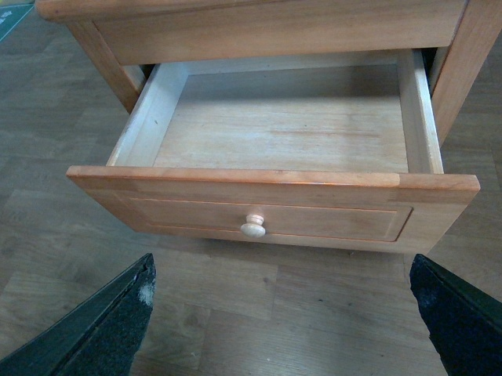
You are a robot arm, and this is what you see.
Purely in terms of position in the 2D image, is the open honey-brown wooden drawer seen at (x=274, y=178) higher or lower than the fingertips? Higher
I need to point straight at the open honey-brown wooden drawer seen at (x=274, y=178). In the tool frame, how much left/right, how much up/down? 1.1 cm to the right and 5.2 cm down
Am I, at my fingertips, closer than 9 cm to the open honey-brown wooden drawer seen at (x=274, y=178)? No
